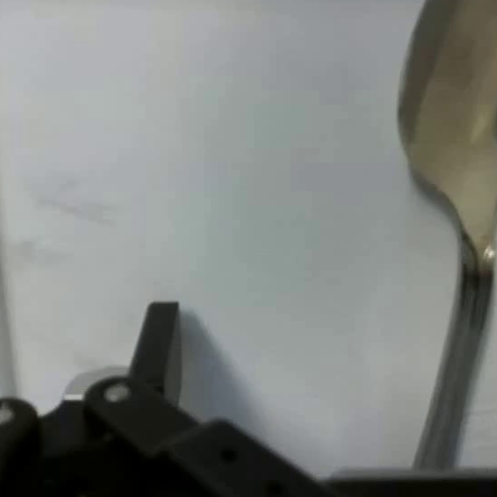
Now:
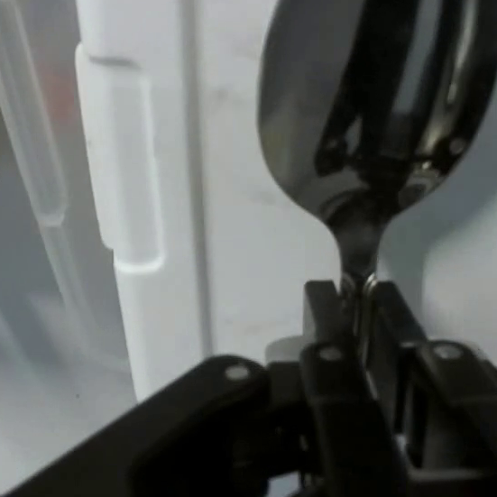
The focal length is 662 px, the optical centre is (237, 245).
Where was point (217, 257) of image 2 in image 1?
hidden
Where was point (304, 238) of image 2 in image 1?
hidden
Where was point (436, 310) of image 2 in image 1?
hidden
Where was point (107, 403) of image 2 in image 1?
out of view
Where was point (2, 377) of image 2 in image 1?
out of view
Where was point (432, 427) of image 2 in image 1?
on the gripper
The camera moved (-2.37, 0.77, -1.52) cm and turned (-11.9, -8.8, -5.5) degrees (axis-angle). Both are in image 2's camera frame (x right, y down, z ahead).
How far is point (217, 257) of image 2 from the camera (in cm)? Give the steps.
In image 1: hidden, so can't triangulate
Depth by eye ~ 19.2 cm
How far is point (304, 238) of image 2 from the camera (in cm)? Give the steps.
In image 1: hidden, so can't triangulate
Depth by eye ~ 19.0 cm
